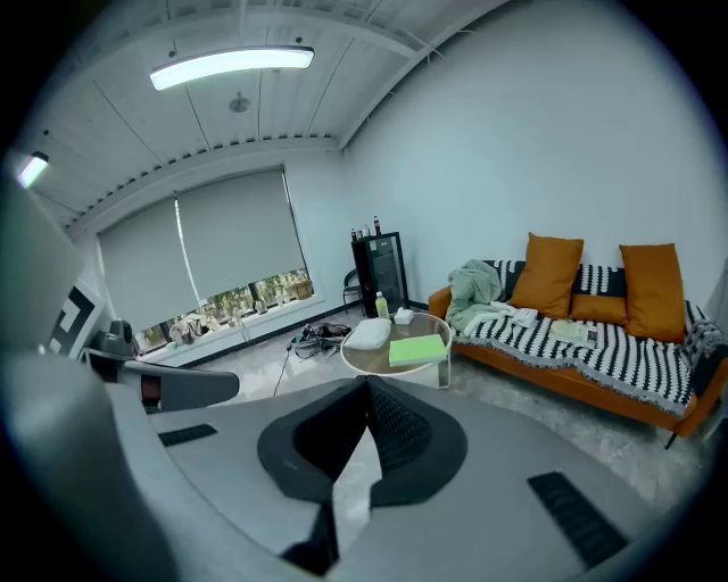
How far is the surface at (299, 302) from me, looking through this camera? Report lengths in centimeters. It's about 241.5 centimeters away.
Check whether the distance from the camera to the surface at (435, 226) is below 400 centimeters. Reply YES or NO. YES.
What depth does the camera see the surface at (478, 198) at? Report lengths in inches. It's 45.8 inches away.
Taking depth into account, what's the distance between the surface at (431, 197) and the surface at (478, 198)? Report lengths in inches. 19.6 inches or so.
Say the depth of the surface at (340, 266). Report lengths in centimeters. It's about 269.3 centimeters away.
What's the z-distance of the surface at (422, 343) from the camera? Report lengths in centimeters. Maybe 73.0 centimeters.
